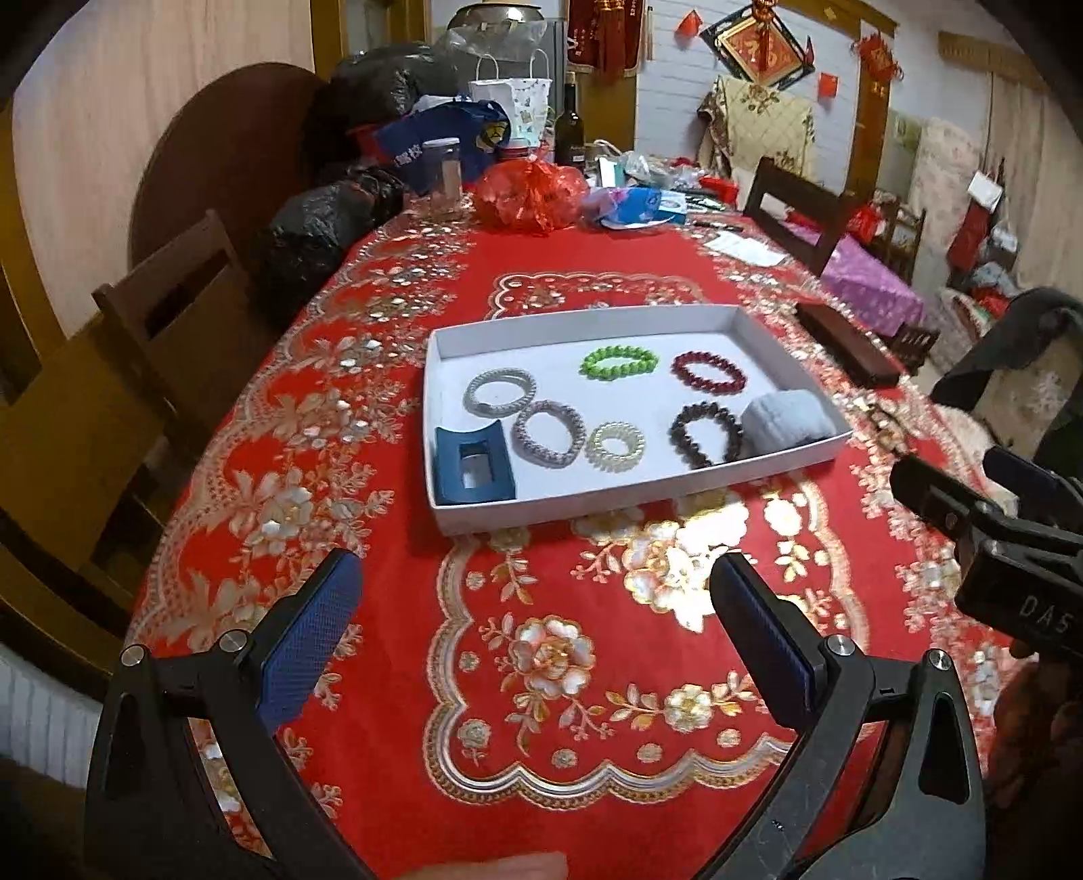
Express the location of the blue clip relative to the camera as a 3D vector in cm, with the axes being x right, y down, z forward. (-5.6, 0.3, 28.1)
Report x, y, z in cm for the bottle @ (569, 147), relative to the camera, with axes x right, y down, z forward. (8.2, -70.7, 81.5)
